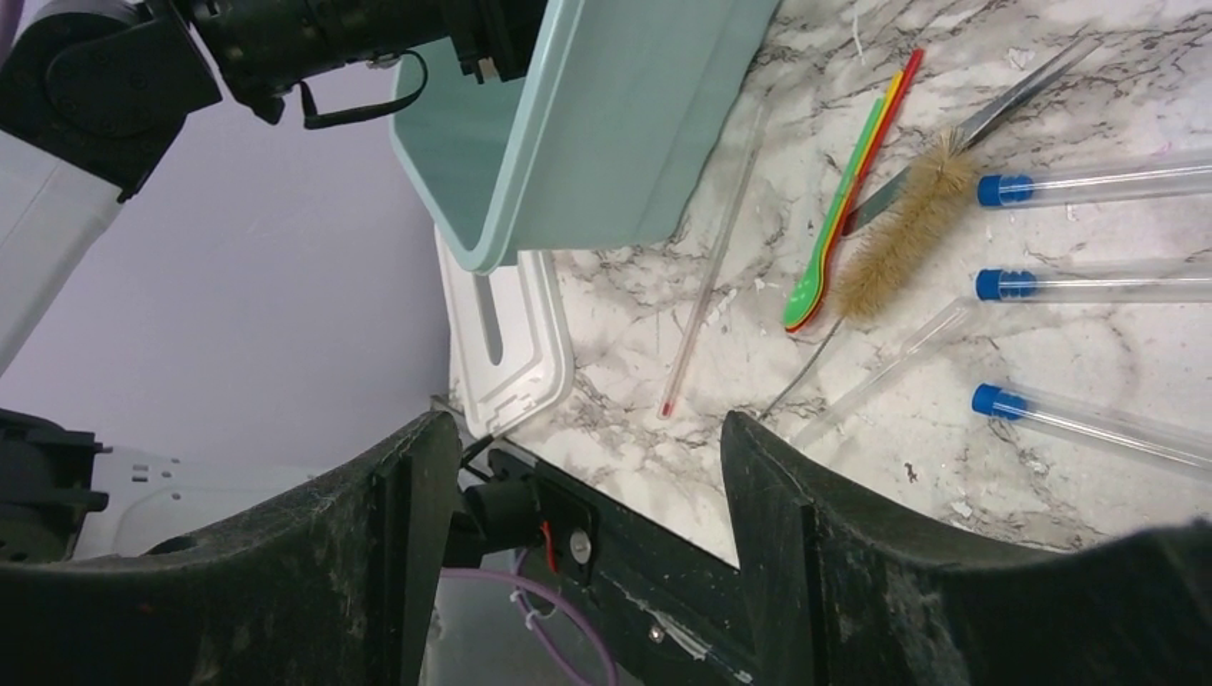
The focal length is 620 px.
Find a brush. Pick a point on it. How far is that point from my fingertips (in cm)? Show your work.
Where the fingertips would meet: pixel (587, 425), depth ≈ 14.9 cm
Brush: pixel (919, 220), depth ≈ 26.5 cm
Ahead = object depth - fingertip depth = 26.5 - 14.9 = 11.6 cm
Right of the fingertips ≈ 13.8 cm
Down from the fingertips ≈ -7.3 cm
Straight-line distance = √(ahead² + right² + down²) = √(11.6² + 13.8² + (-7.3)²) = 19.4 cm
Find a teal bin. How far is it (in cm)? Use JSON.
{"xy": [553, 157], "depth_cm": 31.4}
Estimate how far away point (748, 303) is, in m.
0.371
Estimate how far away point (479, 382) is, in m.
0.651
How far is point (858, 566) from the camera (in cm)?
6.6
